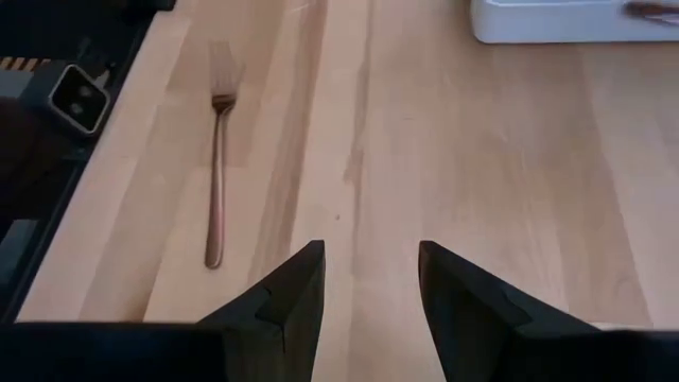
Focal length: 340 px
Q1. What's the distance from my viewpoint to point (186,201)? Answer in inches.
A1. about 10 in

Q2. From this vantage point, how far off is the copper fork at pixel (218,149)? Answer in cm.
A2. about 28 cm

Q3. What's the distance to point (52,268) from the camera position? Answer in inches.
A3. about 10 in

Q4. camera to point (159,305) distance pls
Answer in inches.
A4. about 9 in

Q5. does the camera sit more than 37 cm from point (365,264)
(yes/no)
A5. no

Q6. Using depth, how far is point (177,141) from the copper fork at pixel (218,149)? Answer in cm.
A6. about 4 cm

